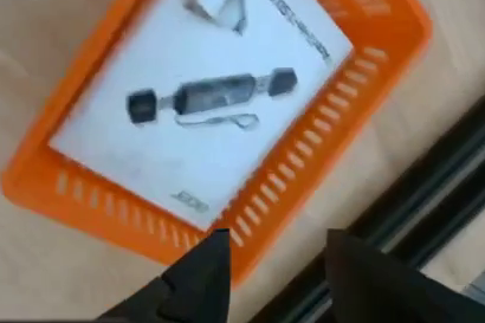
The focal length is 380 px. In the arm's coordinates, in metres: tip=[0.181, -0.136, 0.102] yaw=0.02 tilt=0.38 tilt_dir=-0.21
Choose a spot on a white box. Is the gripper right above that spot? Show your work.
White box: at (185, 166)
Spot straight below the gripper: (184, 129)
Gap right in the image ≈ -0.001 m
Gap up in the image ≈ -0.021 m
Image right, in the arm's axes = (cos(yaw), sin(yaw)) = (cos(0.02), sin(0.02)) = (1.000, 0.020)
Image up, in the arm's axes = (-sin(yaw), cos(yaw)) = (-0.020, 1.000)
Move = gap right × image right + gap up × image up = -0.001 × (1.000, 0.020) + (-0.021) × (-0.020, 1.000) = (-0.001, -0.021) m
Target = tip + move = (0.181, -0.136) + (-0.001, -0.021) = (0.180, -0.157) m
Distance to move = √((-0.001)² + (-0.021)²) = 0.021 m
Lined up (within 0.02 m)? 0.021 ≥ 0.02, so no
